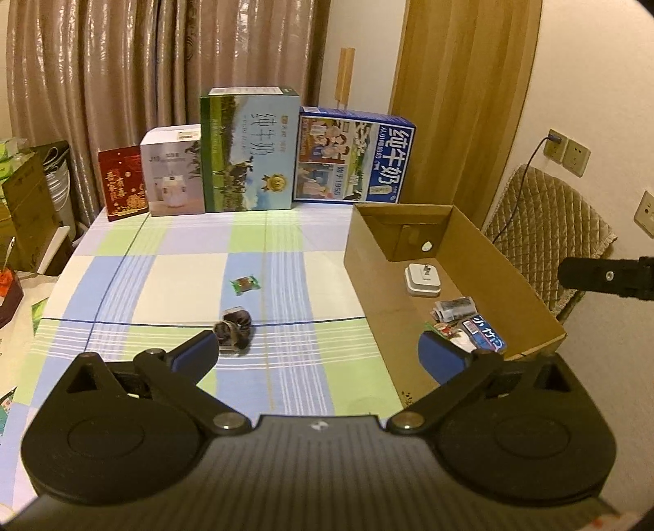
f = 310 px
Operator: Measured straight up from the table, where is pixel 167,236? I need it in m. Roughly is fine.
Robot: It's 0.00 m up.
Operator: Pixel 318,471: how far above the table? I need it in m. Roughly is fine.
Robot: Its height is 0.31 m.
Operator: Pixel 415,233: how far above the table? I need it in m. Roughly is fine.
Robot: It's 0.07 m up.
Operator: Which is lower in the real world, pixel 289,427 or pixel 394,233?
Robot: It's pixel 394,233.
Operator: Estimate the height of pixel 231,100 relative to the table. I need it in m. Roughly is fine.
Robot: Its height is 0.26 m.
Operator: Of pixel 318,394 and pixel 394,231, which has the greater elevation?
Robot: Pixel 394,231 is higher.
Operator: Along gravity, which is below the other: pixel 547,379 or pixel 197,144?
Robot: It's pixel 197,144.
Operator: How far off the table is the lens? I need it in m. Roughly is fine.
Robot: It's 0.37 m up.
